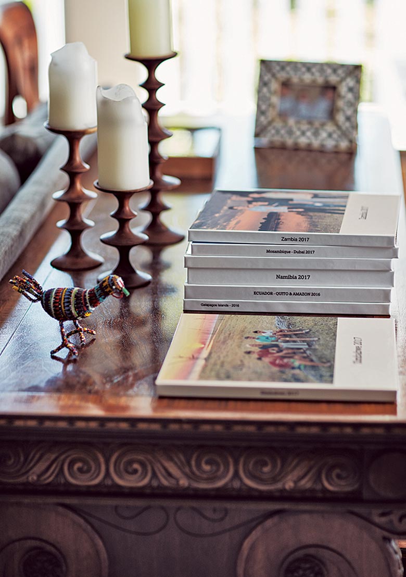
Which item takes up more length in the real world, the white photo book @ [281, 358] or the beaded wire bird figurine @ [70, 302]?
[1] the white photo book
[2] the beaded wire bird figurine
[1]
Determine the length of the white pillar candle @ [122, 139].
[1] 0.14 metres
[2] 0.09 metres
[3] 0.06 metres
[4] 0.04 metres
[1]
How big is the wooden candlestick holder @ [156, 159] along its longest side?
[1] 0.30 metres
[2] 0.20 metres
[1]
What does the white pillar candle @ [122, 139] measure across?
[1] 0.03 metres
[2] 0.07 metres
[2]
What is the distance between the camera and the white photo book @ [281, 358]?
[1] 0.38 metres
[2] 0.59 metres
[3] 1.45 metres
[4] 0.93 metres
[3]
